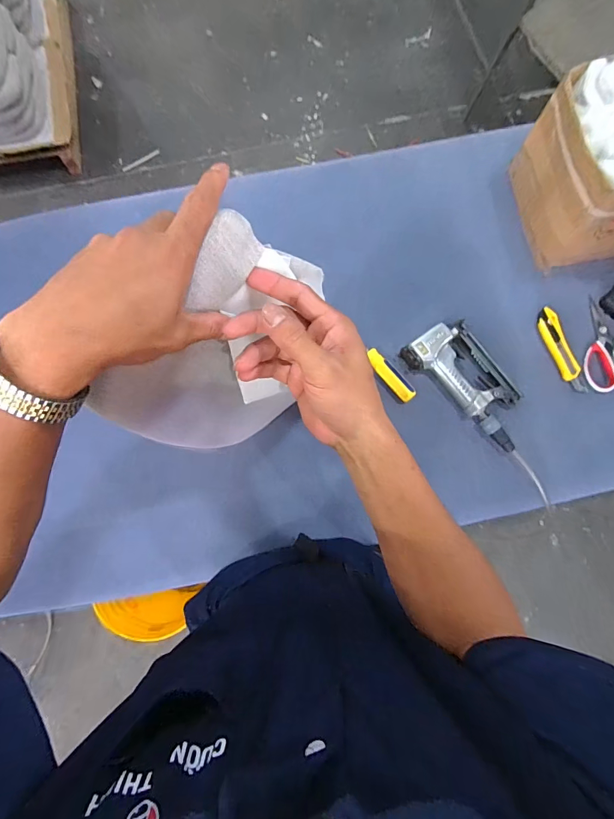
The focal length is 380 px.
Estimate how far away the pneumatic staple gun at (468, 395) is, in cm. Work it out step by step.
Opposite edges: (422, 335), (514, 450)
Physical size parallel to the image plane ~ 26.7 cm
Size in the image = sqrt((514 - 422)**2 + (450 - 335)**2) = 147 px
Distance from the camera = focal length * physical size / size in the image = 380 * 26.7 / 147 = 69.0 cm
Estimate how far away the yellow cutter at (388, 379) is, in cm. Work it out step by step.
Opposite edges: (367, 350), (412, 399)
Physical size parallel to the image plane ~ 11.9 cm
Size in the image = sqrt((412 - 367)**2 + (399 - 350)**2) = 67 px
Distance from the camera = focal length * physical size / size in the image = 380 * 11.9 / 67 = 67.5 cm
